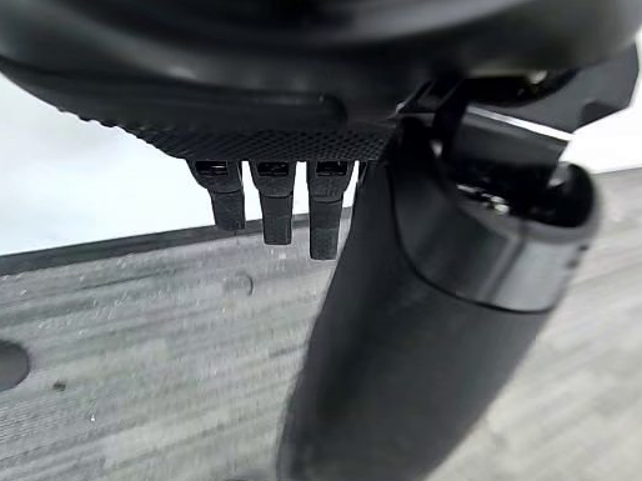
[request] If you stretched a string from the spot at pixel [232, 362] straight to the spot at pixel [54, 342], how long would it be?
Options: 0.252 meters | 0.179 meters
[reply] 0.252 meters
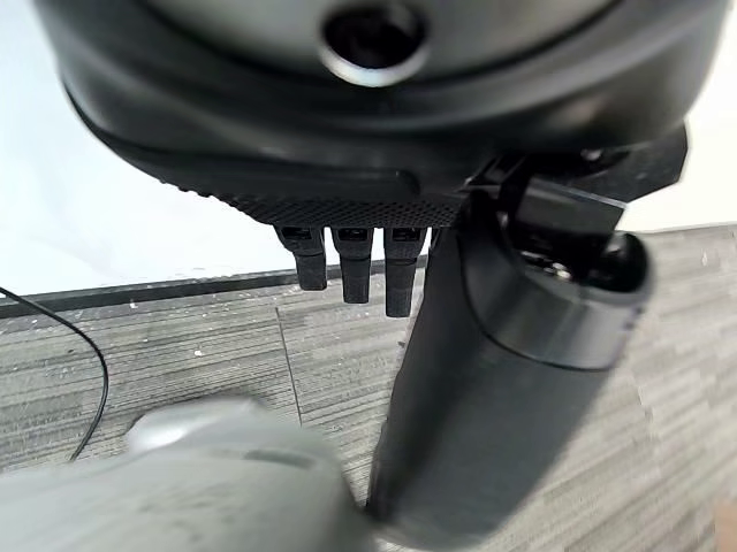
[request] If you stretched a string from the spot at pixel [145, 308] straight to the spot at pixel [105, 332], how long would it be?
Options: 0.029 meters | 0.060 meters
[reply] 0.060 meters
